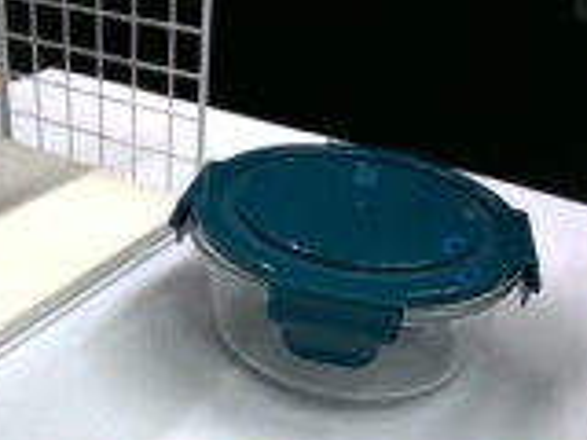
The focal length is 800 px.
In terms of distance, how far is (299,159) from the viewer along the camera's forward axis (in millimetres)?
396

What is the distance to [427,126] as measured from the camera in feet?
4.106

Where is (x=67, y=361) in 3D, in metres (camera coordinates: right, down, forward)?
(-0.098, 0.061, 0.343)

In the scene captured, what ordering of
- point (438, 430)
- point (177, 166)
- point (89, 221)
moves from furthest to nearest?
point (177, 166)
point (89, 221)
point (438, 430)

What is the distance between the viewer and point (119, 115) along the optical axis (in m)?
0.609

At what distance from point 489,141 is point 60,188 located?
877 mm

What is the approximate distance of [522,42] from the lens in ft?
3.755

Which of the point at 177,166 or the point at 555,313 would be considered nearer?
the point at 555,313

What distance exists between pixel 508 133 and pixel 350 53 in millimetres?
275

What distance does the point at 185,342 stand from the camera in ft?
1.199

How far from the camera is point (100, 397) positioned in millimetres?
325

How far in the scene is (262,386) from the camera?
0.343 meters

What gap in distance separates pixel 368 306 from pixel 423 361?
0.088 meters

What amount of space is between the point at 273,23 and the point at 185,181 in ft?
2.816

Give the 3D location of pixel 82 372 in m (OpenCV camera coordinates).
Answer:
(-0.090, 0.064, 0.338)

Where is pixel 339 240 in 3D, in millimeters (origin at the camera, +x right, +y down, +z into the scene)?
(18, 8, 324)

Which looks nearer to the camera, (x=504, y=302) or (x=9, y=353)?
(x=9, y=353)

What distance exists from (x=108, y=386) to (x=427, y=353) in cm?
14.4

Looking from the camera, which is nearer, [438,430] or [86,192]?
[438,430]

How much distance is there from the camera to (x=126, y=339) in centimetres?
36.2

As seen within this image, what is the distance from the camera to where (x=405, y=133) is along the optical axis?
1.272 m

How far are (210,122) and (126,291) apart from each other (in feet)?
0.817

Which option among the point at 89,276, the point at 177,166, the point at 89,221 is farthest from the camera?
the point at 177,166
